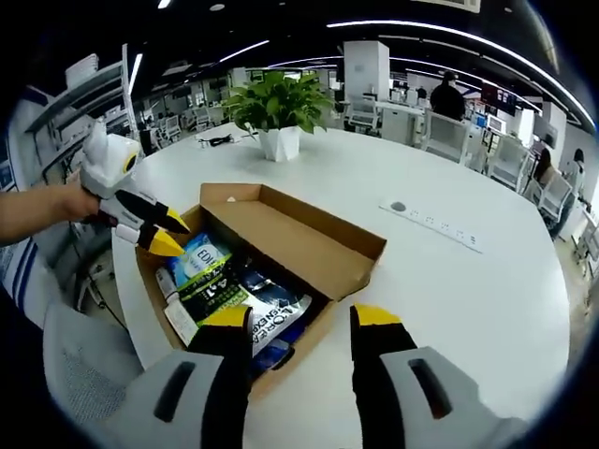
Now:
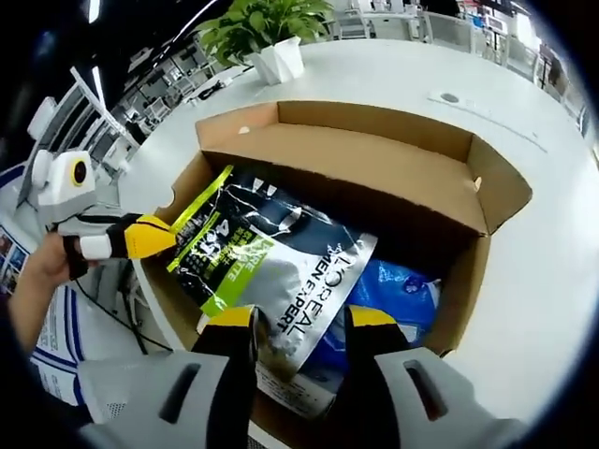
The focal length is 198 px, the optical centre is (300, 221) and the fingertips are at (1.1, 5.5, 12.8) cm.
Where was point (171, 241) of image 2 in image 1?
[178, 253]
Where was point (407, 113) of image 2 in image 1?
[347, 222]
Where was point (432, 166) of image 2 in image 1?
[340, 260]
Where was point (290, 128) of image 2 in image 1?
[264, 209]
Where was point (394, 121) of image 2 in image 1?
[337, 227]
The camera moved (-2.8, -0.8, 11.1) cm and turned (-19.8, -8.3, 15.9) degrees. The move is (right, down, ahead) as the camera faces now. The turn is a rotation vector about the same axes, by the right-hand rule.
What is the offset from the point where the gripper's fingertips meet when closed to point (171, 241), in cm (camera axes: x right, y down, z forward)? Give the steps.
In image 1: (178, 253)
Lens distortion: too large to triangulate
Depth by eye: about 14.5 cm
Right of the camera: about -11.2 cm
Down from the camera: about 1.8 cm
From the fingertips = (right, down, depth) - fingertips = (-11.2, 1.8, 14.5) - (1.1, 5.5, 12.8) = (-12.3, -3.7, 1.7) cm
If I closed now, would that point be between the fingertips? no
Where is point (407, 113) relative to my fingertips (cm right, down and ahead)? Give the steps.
In image 1: (347, 222)
Lens distortion: too large to triangulate
Depth by eye: about 18.2 cm
Right of the camera: about 12.6 cm
Down from the camera: about -12.7 cm
From the fingertips = (right, down, depth) - fingertips = (12.6, -12.7, 18.2) - (1.1, 5.5, 12.8) = (11.5, -18.2, 5.4) cm
If I closed now, would that point be between the fingertips? no
